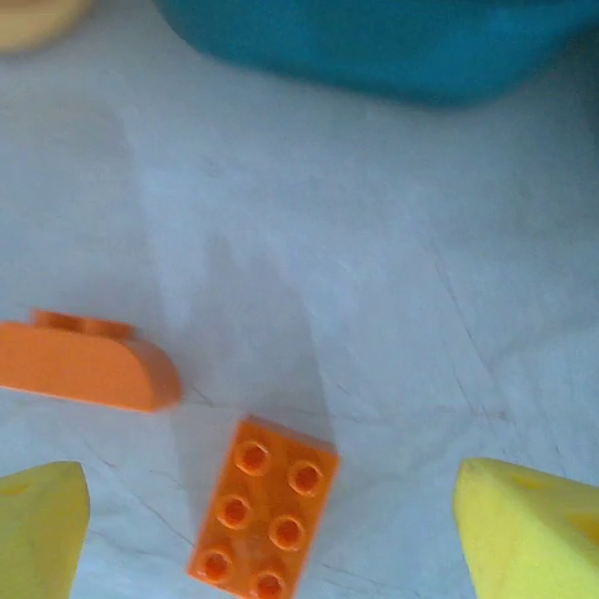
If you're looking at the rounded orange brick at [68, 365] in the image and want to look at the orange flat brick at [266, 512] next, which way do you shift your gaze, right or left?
Right
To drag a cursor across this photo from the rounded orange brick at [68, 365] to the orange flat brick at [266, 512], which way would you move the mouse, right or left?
Right
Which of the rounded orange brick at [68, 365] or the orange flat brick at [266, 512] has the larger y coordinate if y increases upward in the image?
The rounded orange brick
